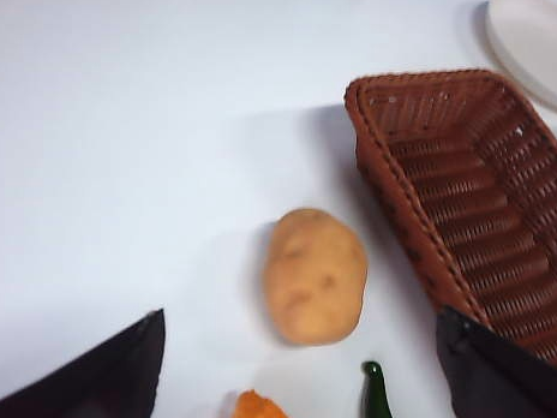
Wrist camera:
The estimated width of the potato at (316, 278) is 0.064 metres.
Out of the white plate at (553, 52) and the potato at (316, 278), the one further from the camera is the white plate.
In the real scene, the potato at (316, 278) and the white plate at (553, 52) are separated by 0.544 metres, point to point.
